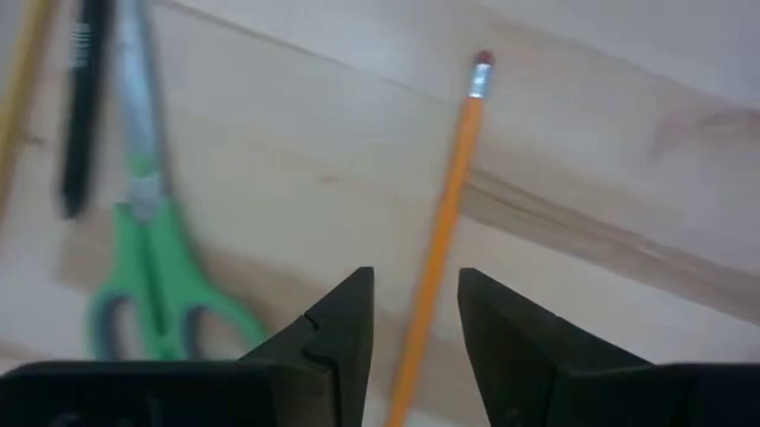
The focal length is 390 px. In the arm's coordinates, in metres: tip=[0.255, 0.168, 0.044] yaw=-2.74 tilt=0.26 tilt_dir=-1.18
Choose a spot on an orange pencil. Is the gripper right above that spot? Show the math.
Orange pencil: at (442, 225)
Where the gripper would land: (402, 242)
Offset right in the picture ≈ 0.017 m
Offset up in the picture ≈ 0.008 m
Picture right, in the arm's axes = (cos(yaw), sin(yaw)) = (cos(-2.74), sin(-2.74)) = (-0.920, -0.391)
Picture up, in the arm's axes = (-sin(yaw), cos(yaw)) = (0.391, -0.920)
Move = offset right × picture right + offset up × picture up = 0.017 × (-0.920, -0.391) + 0.008 × (0.391, -0.920) = (-0.013, -0.014) m
Goal = tip + move = (0.255, 0.168) + (-0.013, -0.014) = (0.242, 0.154) m
Distance to move = √((-0.013)² + (-0.014)²) = 0.019 m
Lined up (within 0.02 m)? 0.019 < 0.02, so yes
